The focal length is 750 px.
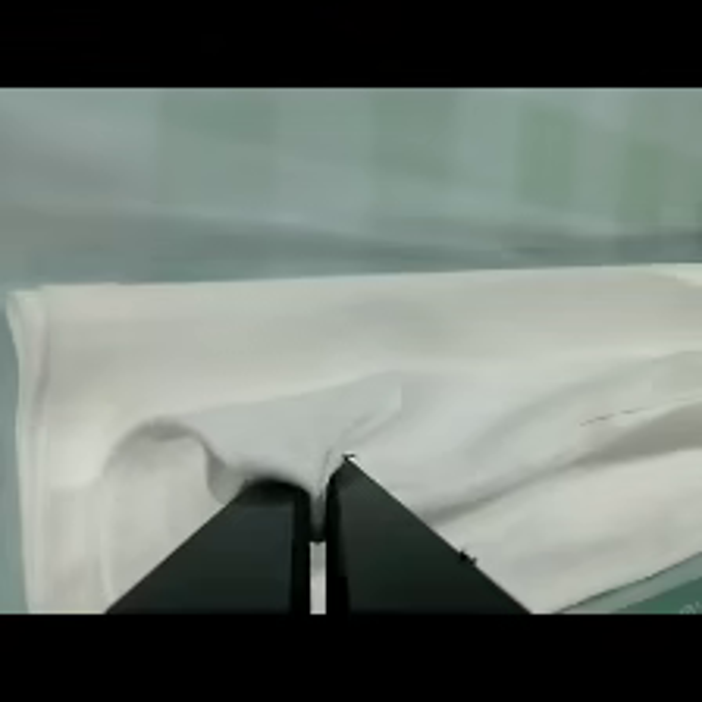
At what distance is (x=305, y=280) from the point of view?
241 mm

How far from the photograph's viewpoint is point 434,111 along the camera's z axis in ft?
0.887

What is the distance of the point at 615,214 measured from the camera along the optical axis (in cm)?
34.8

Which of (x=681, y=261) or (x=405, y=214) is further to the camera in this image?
(x=681, y=261)

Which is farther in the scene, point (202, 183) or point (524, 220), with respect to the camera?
point (524, 220)

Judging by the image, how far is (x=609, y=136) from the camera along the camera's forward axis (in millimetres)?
340

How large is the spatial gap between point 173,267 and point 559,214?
18.3 centimetres

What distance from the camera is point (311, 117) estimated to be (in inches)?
9.33

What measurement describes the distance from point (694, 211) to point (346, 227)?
0.779 ft

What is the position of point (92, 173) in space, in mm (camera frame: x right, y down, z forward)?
(-61, -49, 195)

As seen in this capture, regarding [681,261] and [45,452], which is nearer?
[45,452]

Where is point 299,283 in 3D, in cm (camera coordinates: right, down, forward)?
(-0.9, -2.5, 24.0)

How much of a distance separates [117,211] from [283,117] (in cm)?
6.3

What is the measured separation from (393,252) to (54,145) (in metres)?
0.119

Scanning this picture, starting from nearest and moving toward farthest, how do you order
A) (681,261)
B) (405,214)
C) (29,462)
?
1. (29,462)
2. (405,214)
3. (681,261)

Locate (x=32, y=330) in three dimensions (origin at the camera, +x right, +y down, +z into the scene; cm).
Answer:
(-7.5, -0.8, 19.1)

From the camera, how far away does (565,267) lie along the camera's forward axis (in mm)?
326

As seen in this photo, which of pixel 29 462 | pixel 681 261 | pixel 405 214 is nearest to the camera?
pixel 29 462

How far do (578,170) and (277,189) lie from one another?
6.31 inches

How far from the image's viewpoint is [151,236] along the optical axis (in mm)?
206

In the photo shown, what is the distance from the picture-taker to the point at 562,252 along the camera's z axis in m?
0.324

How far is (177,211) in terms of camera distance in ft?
0.690
